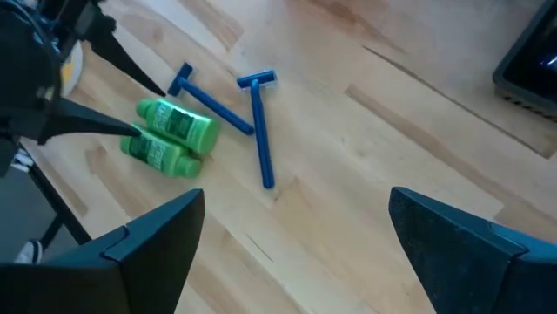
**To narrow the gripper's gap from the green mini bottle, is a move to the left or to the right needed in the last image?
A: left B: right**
A

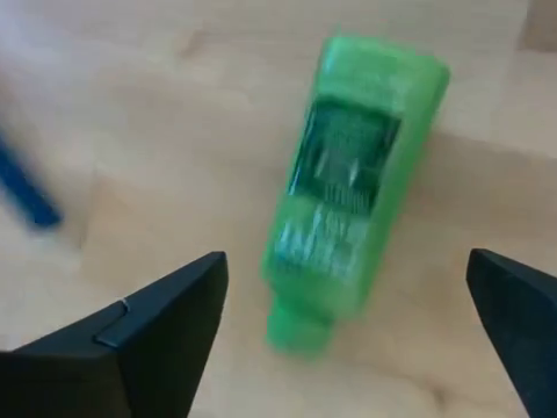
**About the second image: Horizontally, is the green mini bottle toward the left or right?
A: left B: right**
B

